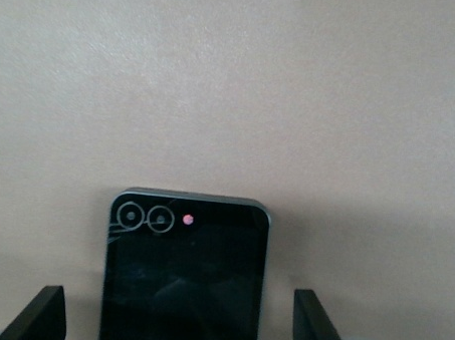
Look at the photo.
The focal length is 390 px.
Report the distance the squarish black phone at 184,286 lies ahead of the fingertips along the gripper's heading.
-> 1.2 cm
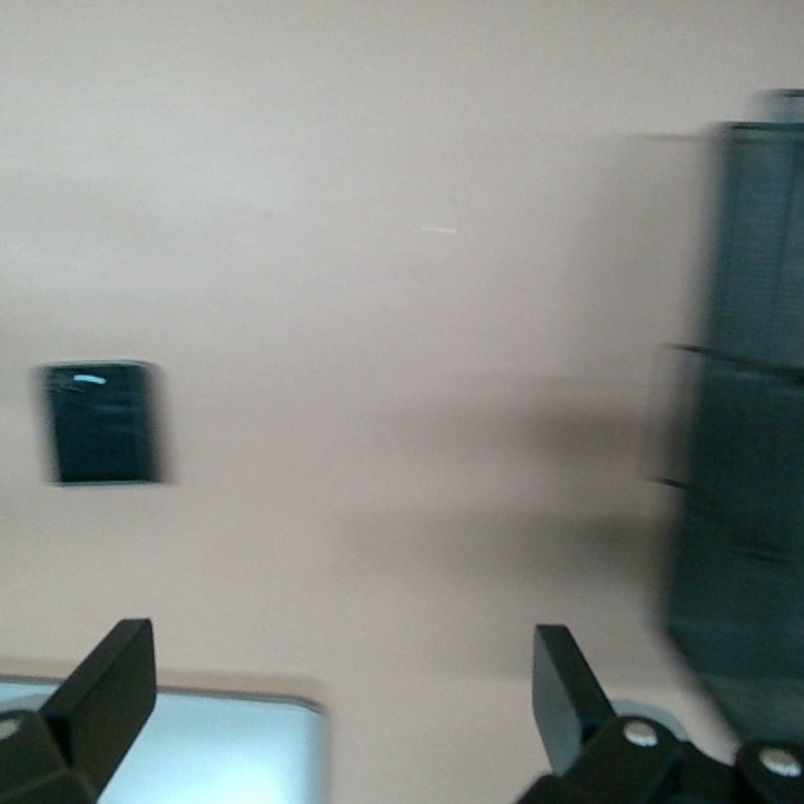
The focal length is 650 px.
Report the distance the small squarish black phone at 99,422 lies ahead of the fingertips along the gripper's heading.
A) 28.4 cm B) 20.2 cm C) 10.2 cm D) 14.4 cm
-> A
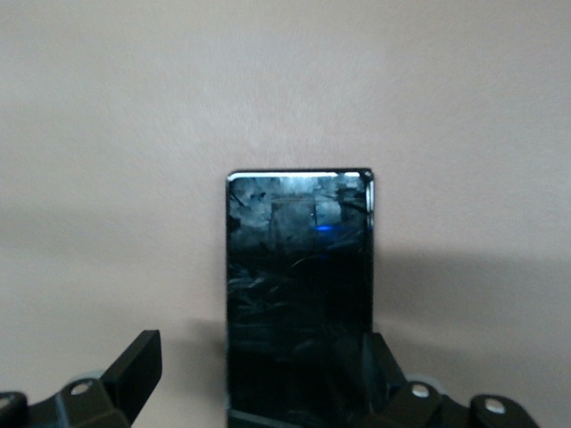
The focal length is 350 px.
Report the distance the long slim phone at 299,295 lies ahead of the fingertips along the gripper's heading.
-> 0.7 cm
